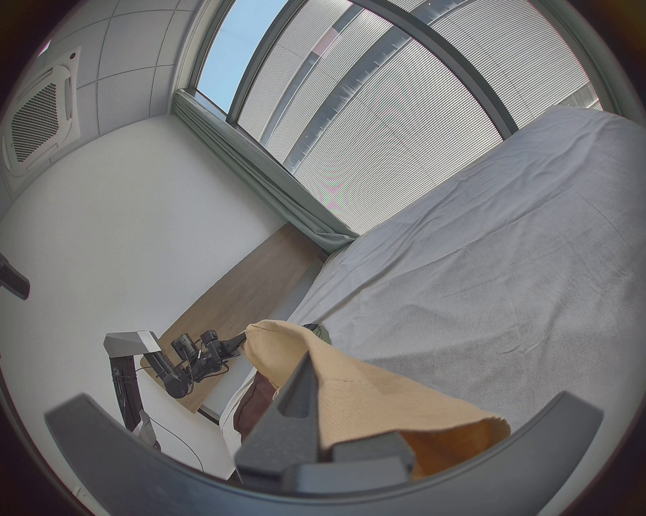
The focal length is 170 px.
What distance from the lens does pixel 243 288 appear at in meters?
1.05

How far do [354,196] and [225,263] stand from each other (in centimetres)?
102.4

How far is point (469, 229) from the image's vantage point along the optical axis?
1.345ft

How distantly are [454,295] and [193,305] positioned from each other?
116.4 cm

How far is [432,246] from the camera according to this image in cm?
50.7

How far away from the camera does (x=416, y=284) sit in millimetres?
444

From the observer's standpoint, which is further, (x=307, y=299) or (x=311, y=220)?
(x=311, y=220)

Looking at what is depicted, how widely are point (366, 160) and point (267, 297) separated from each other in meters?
1.13

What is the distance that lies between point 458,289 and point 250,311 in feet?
3.44

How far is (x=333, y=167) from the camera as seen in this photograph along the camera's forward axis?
1.17 meters

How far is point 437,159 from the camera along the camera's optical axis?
865 mm

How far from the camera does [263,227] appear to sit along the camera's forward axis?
1397 millimetres

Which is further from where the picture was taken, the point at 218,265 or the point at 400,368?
the point at 218,265

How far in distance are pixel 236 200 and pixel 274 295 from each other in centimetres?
88.0

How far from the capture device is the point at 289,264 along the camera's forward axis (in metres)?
1.32

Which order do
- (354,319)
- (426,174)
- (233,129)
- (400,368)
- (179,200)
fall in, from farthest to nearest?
1. (233,129)
2. (179,200)
3. (426,174)
4. (354,319)
5. (400,368)

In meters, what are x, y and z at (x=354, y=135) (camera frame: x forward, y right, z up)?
(0.989, 0.207, 0.803)

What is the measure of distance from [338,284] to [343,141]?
3.069ft

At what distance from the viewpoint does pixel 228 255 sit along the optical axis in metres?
1.12

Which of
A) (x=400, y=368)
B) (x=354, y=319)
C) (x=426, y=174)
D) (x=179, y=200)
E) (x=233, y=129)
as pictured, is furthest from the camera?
(x=233, y=129)

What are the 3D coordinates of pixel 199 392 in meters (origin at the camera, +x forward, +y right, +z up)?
(0.641, -0.643, -0.696)

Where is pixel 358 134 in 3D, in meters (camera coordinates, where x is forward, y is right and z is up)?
(0.975, 0.229, 0.803)

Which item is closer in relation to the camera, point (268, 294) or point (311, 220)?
point (268, 294)
